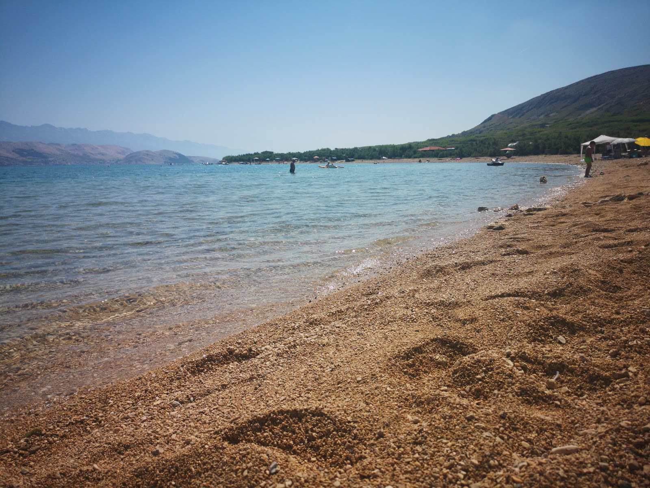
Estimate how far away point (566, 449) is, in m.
2.070
